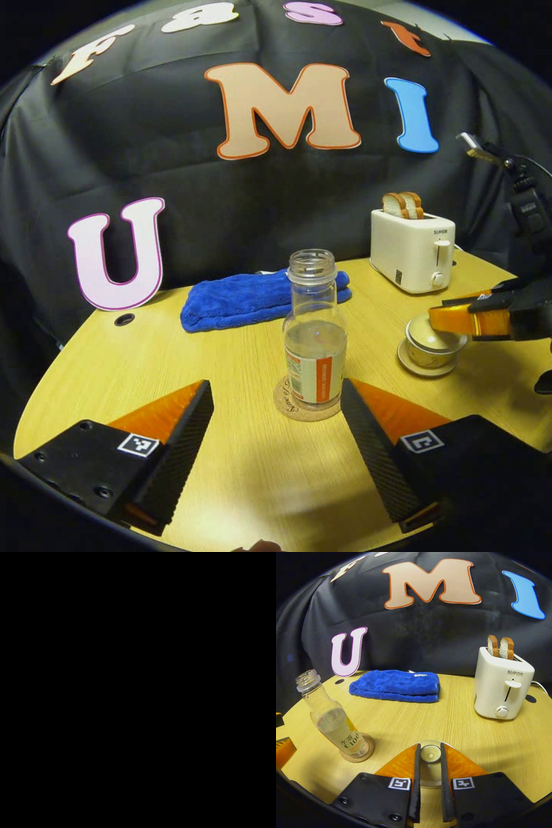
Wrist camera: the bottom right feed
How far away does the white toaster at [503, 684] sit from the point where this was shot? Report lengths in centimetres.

20.6

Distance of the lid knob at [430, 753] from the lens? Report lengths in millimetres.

124

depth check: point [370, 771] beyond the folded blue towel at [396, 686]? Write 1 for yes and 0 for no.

0

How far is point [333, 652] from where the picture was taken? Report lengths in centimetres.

57.8

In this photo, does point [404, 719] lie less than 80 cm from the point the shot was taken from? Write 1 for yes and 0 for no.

1

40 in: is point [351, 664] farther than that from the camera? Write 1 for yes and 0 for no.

0

